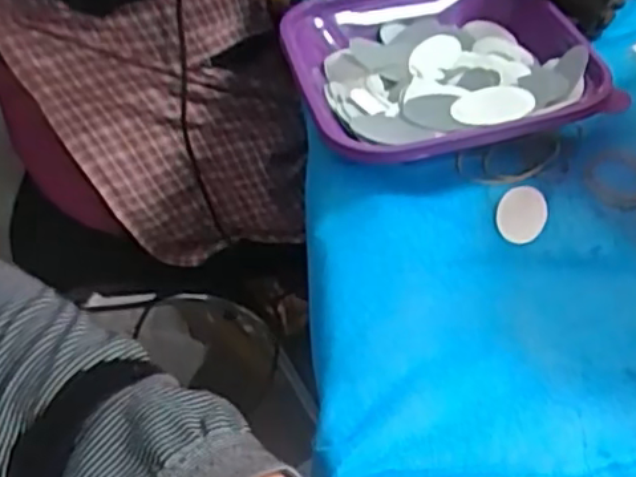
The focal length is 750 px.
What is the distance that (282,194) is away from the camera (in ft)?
2.752

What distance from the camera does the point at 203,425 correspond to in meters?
0.305

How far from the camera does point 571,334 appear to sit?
0.366m

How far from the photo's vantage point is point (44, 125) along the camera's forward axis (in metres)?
0.805

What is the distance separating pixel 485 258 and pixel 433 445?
0.116 meters

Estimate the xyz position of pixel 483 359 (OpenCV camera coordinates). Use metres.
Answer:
(0.082, 0.060, 0.361)

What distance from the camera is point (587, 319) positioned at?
370 mm

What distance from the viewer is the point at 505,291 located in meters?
0.384

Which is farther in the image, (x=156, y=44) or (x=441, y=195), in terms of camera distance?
(x=156, y=44)

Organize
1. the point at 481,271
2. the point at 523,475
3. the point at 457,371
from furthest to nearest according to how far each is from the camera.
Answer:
the point at 481,271 → the point at 457,371 → the point at 523,475

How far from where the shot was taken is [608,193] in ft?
1.458

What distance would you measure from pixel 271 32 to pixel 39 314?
0.567m

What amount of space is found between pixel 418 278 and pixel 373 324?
3.6 cm

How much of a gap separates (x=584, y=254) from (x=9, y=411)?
294 millimetres

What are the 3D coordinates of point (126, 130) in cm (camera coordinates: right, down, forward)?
(-19.1, -10.7, 80.2)

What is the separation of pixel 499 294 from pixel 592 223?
86mm

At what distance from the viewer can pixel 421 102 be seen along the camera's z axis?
0.471m

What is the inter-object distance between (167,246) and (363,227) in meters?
0.474

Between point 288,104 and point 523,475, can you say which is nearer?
point 523,475

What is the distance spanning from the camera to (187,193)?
2.711ft

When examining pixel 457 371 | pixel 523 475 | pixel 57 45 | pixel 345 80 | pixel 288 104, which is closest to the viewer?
pixel 523 475

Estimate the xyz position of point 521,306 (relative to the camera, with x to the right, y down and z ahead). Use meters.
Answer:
(0.105, 0.035, 0.377)

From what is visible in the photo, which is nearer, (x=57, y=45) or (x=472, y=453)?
(x=472, y=453)
